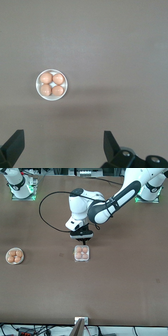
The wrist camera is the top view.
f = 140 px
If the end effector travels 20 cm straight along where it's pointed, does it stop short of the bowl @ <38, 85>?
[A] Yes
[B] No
[A]
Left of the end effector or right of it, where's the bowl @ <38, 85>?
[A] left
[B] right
[A]
